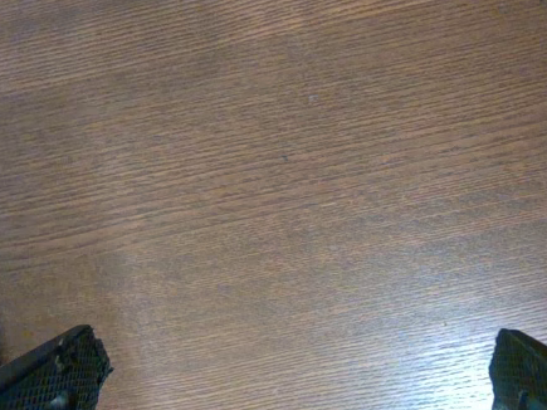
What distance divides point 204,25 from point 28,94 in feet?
0.411

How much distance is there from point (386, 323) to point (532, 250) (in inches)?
3.88

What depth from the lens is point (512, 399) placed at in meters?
0.084

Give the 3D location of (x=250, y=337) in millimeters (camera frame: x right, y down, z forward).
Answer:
(-14, 83, 258)

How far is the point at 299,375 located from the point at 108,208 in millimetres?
161

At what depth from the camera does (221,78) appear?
25.9 cm

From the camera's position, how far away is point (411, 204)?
246 millimetres

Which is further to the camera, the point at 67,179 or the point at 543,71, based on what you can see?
the point at 67,179

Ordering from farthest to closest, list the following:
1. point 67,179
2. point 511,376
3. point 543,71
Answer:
point 67,179, point 543,71, point 511,376

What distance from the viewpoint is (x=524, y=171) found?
0.781 feet

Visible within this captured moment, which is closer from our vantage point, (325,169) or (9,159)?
(325,169)

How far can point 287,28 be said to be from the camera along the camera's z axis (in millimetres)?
254

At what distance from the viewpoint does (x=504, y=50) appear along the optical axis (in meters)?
0.239

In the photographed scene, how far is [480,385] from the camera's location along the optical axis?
0.241 m

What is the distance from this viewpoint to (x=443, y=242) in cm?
24.4

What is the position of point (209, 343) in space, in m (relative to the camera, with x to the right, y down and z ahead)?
(-0.040, 0.088, 0.261)

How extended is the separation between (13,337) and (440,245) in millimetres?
281

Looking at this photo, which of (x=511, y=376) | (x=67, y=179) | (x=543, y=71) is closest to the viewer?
(x=511, y=376)

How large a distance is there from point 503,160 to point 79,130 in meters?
0.268

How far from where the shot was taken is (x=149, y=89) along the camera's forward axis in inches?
10.43

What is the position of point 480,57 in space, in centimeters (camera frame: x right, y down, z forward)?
(12.7, -9.1, 24.1)

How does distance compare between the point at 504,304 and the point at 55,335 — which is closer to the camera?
the point at 504,304

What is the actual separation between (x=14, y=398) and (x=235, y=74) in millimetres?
222
